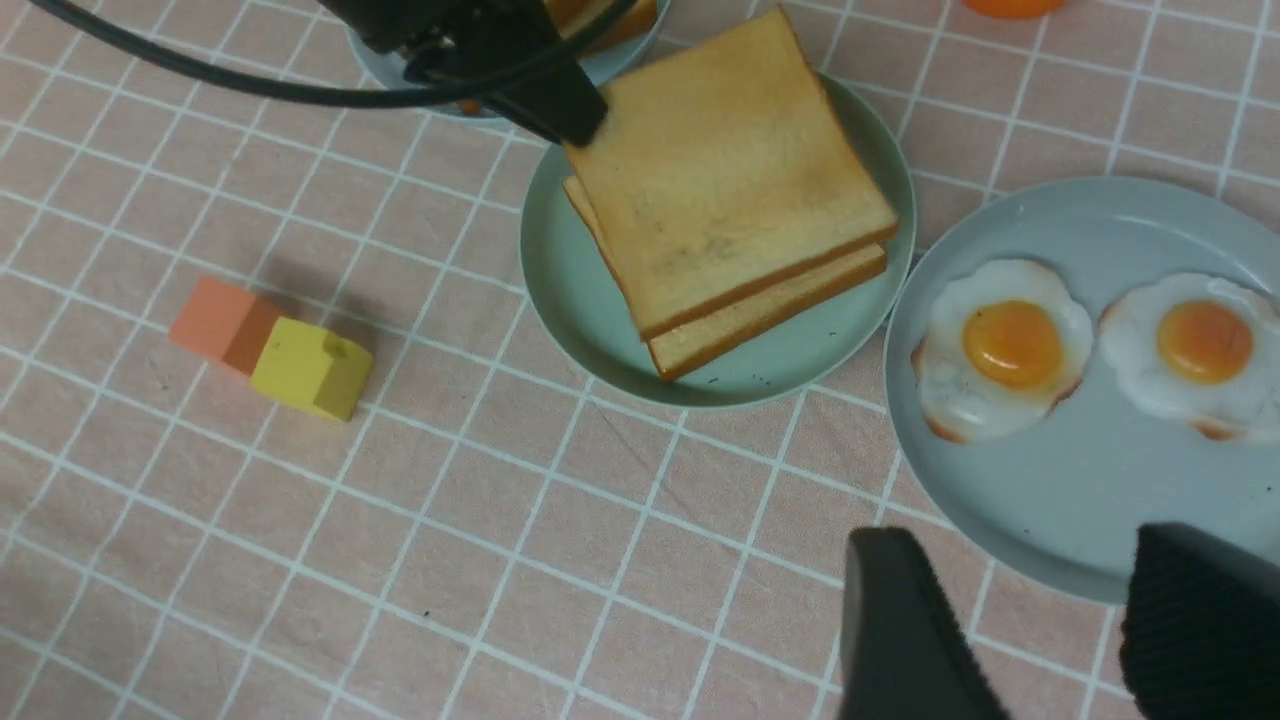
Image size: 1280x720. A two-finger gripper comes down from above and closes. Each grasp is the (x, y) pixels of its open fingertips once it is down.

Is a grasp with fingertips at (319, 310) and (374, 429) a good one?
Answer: Yes

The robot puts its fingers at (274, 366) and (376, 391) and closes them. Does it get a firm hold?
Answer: Yes

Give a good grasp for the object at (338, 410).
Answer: [[248, 372], [402, 391]]

